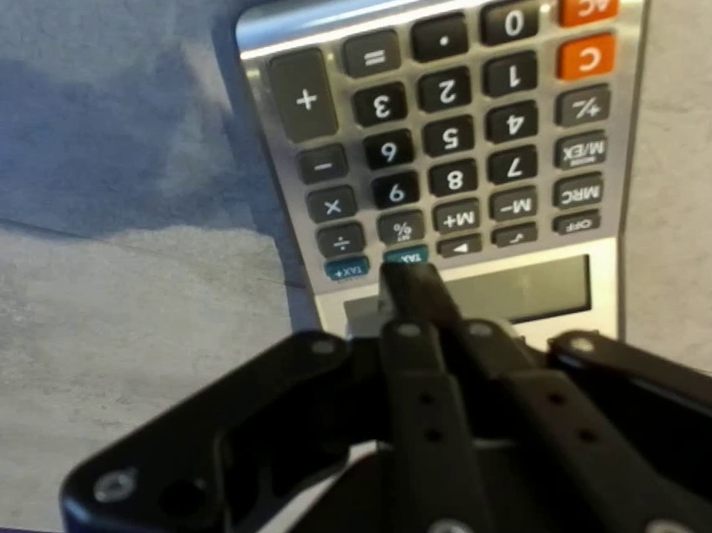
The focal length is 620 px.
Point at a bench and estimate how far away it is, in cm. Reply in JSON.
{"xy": [8, 366], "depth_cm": 24.4}
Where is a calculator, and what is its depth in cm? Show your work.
Pixel: (449, 138)
Endpoints: (262, 137), (633, 137)
Apparent size = 633 - 262 = 371 px
True size: about 10.3 cm
Distance = focal length * true size / apparent size = 620 * 10.3 / 371 = 17.2 cm
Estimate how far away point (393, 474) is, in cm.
8.0
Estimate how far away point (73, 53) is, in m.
0.162
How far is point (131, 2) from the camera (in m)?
0.155
